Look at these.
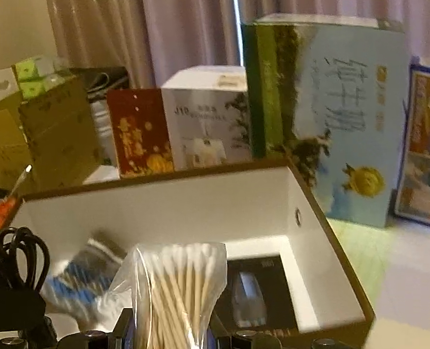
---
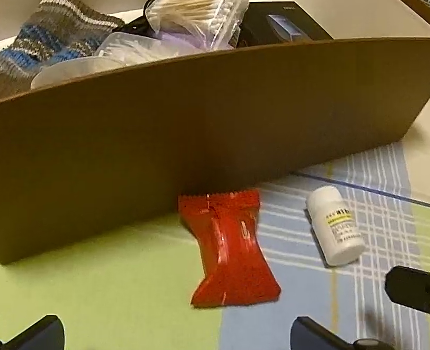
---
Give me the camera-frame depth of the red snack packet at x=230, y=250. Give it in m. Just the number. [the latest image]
0.207

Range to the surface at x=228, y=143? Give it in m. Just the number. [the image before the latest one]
0.534

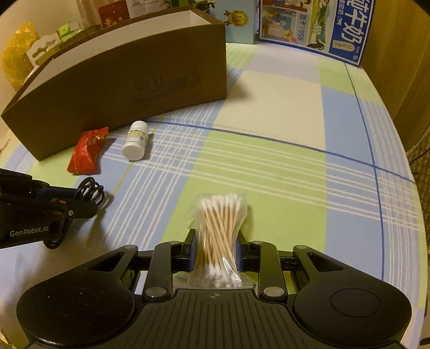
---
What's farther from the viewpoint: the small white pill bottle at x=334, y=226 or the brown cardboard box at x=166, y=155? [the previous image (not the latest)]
small white pill bottle

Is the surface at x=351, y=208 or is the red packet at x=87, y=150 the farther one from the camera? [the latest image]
red packet at x=87, y=150

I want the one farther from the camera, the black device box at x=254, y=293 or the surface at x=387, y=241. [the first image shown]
surface at x=387, y=241

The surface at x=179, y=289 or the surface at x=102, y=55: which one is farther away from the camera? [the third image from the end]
surface at x=102, y=55

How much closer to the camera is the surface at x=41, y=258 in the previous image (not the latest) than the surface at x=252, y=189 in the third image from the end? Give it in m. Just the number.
0.239

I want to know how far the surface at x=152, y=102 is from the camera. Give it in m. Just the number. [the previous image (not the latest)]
0.162

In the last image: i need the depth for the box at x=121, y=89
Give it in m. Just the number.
0.213

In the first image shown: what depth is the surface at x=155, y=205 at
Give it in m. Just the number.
0.447

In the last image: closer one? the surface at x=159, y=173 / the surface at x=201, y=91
surface at x=159, y=173

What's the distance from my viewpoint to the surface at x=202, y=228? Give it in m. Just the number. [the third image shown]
0.135

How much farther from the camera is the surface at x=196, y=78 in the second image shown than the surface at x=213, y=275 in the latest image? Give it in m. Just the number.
0.048

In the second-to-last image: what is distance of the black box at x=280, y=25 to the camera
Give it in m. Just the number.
0.324

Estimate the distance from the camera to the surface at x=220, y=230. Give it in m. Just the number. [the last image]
0.134

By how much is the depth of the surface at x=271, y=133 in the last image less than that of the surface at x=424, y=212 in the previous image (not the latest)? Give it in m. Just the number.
0.050

